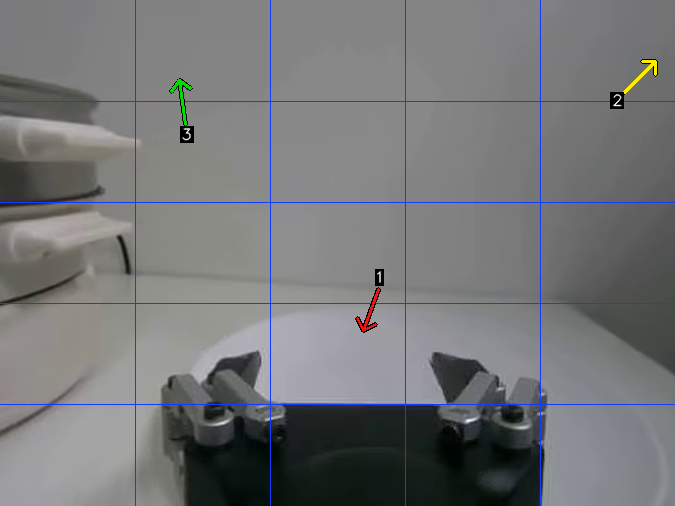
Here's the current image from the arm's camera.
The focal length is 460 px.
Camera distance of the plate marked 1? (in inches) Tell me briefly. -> Somewhere near 17.8 inches.
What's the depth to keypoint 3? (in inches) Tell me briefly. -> Estimated at 24.1 inches.
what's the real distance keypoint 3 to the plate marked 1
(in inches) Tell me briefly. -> Roughly 16.6 inches in a straight line.
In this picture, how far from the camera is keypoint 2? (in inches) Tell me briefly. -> It's 23.3 inches away.
